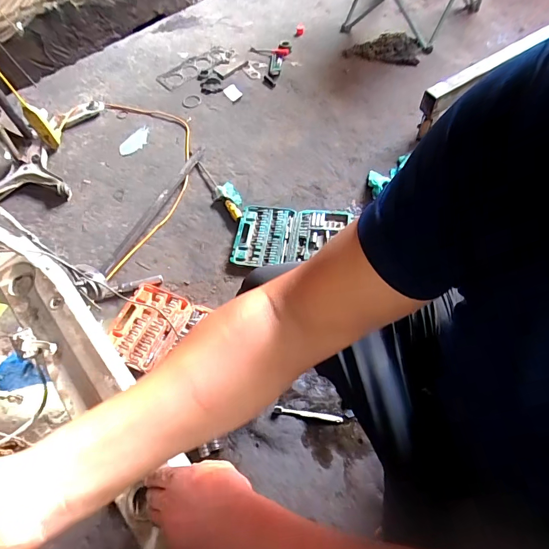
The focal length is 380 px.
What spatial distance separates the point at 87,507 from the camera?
0.296 metres

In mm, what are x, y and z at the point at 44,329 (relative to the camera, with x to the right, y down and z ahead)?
(-394, 93, 642)

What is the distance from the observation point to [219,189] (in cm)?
143.2

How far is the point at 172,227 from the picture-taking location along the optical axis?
53.69 inches

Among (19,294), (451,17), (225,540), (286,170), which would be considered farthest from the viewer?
(451,17)

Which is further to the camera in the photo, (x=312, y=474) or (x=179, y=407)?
(x=312, y=474)

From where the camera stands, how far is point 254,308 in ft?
1.214

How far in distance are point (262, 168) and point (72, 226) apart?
752 mm

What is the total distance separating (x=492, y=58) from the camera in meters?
1.329

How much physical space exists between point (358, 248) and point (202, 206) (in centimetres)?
117.5

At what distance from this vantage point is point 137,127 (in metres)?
1.619

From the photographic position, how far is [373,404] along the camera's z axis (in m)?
0.554

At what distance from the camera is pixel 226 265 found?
4.174ft

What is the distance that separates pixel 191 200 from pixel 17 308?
33.35 inches

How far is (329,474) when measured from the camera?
94.3 cm

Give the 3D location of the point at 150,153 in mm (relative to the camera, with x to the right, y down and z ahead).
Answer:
(-509, -499, 1548)

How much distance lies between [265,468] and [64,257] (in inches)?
39.34

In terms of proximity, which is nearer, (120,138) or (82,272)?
(82,272)

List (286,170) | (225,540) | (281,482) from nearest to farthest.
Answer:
(225,540) < (281,482) < (286,170)

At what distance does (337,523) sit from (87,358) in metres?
0.696

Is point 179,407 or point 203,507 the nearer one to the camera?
point 179,407

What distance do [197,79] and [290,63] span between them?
450 mm

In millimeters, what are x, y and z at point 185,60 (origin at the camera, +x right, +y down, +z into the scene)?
(-440, -1056, 1855)
